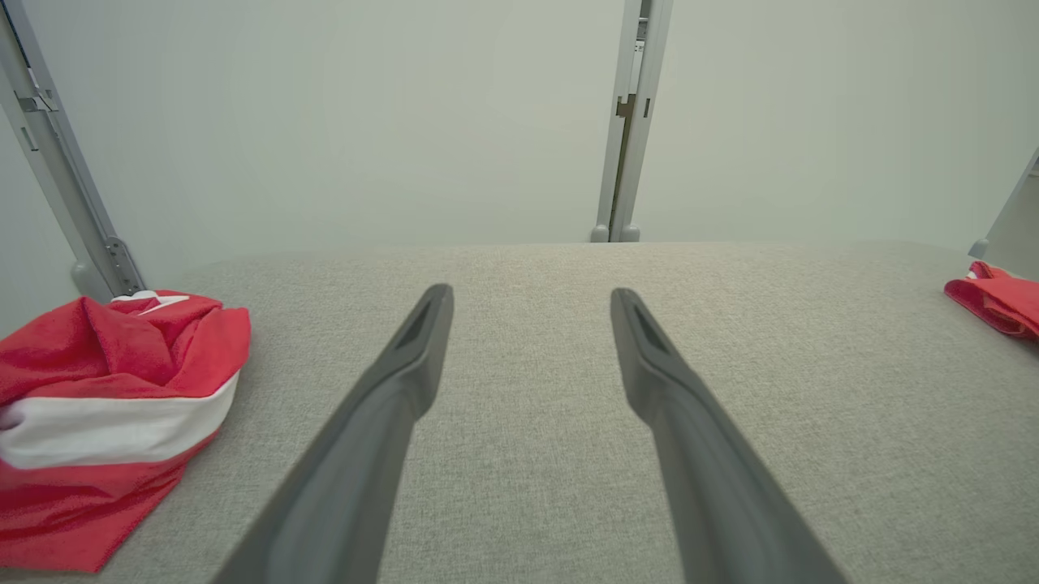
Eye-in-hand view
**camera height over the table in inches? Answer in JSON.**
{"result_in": 8.0}

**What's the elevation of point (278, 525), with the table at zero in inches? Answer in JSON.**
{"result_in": 5.8}

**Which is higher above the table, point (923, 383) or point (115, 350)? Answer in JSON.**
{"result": "point (115, 350)"}

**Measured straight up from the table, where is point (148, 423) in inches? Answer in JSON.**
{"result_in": 1.7}

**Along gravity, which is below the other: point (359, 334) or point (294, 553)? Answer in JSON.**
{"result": "point (359, 334)"}

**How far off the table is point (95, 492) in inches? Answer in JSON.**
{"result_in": 0.8}

